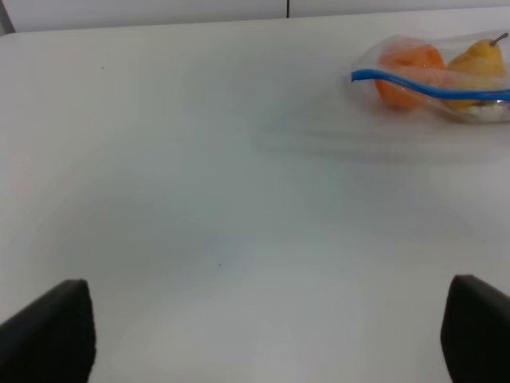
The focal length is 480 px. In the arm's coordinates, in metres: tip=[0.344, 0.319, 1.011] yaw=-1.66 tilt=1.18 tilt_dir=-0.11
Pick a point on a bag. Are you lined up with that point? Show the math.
Bag: at (434, 76)
Spot straight below the gripper: below the picture
Error right in the picture ~ 0.161 m
Error up in the picture ~ 0.315 m
Picture right, in the arm's axes = (cos(yaw), sin(yaw)) = (cos(-1.66), sin(-1.66)) = (-0.089, -0.996)
Picture up, in the arm's axes = (-sin(yaw), cos(yaw)) = (0.996, -0.089)
Move = error right * picture right + error up * picture up = 0.161 * (-0.089, -0.996) + 0.315 * (0.996, -0.089) = (0.299, -0.188) m
Goal = tip + move = (0.344, 0.319) + (0.299, -0.188) = (0.643, 0.131) m
Distance to move = sqrt(0.299**2 + (-0.188)**2) = 0.353 m
Lined up (within 0.02 m)? 0.353 >= 0.02, so no
